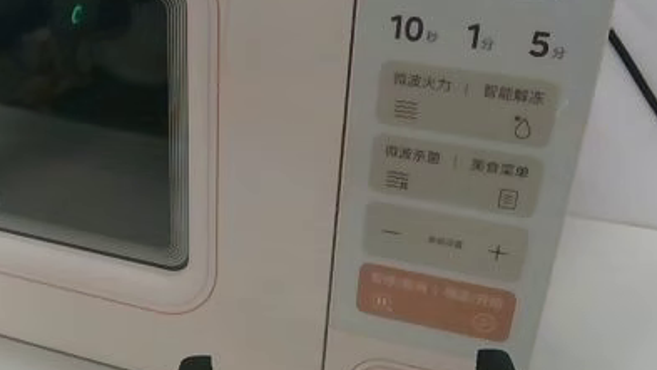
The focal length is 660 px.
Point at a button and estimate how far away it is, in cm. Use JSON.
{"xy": [483, 250], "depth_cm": 24.0}
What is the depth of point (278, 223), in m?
0.262
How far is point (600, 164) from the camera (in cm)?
52.8
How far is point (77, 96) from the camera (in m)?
0.274
